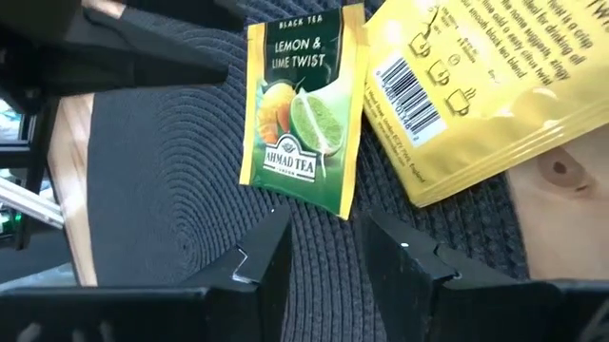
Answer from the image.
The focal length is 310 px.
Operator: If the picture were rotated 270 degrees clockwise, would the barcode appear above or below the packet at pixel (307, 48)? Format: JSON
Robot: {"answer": "above"}
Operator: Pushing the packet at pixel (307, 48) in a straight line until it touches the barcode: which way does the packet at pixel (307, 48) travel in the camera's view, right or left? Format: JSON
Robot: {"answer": "right"}
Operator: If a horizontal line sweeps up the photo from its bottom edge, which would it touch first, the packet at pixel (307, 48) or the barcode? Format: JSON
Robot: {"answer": "the barcode"}
